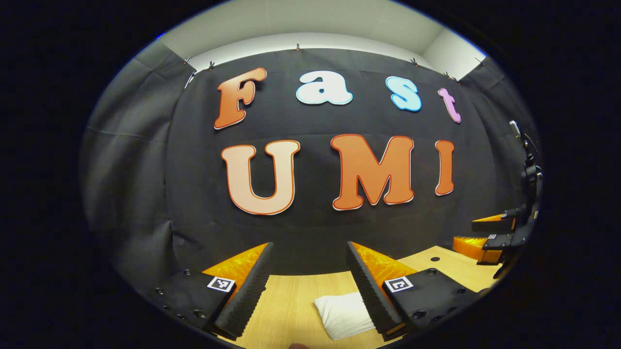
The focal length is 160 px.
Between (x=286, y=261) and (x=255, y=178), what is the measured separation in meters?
0.401

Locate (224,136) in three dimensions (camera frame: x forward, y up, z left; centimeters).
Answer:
(54.5, 18.9, 34.8)

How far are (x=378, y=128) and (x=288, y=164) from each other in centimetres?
37.0

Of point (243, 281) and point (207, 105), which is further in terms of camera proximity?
point (207, 105)

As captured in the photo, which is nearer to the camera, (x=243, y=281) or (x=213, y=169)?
(x=243, y=281)

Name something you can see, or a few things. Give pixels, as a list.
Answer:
- white trousers (342, 313)
- wooden table (291, 309)

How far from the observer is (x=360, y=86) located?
53.0cm

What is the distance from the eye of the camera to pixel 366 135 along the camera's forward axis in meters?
0.523

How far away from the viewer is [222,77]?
552 mm

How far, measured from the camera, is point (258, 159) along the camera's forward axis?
21.20 inches

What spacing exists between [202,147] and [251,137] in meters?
0.252

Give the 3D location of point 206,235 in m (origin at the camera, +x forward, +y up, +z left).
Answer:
(0.555, -0.302, 0.474)

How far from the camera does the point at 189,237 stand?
0.549 meters

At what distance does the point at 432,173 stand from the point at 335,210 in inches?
18.28

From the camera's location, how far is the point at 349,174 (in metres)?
0.525

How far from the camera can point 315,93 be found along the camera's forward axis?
0.526m

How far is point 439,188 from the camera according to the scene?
517mm
